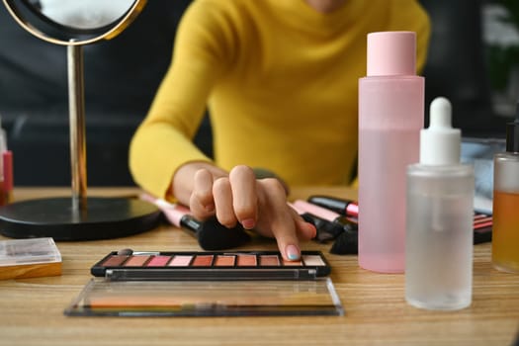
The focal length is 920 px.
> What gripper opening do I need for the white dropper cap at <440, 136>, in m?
Probably around 0.023 meters.
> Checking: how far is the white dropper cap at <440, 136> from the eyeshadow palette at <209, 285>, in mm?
My estimate is 166 millimeters.
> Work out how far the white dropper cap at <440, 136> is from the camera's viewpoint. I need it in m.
0.515 meters from the camera.
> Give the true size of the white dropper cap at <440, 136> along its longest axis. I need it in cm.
I'd say 3.8 centimeters.
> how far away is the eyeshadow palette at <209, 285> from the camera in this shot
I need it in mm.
The eyeshadow palette at <209, 285> sits about 562 millimeters away.
